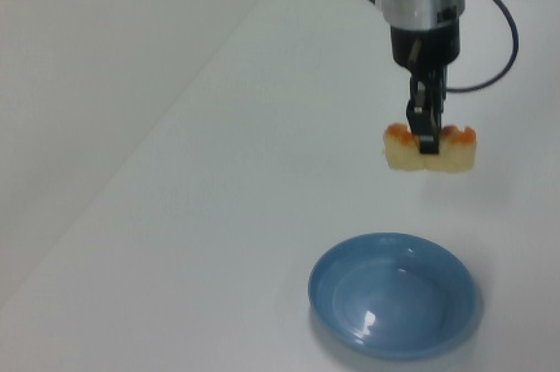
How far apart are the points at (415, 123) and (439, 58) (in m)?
0.079
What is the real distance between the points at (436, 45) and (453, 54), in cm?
2.9
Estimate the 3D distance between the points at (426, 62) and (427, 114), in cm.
5.6
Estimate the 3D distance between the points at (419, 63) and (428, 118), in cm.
6.1
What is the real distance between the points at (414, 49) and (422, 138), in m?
0.129
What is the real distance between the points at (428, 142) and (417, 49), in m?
0.134
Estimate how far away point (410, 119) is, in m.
0.883
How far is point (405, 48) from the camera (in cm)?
85.8
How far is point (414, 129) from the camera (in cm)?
90.4
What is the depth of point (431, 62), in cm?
85.6
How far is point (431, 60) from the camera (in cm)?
85.4
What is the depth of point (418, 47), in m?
0.847
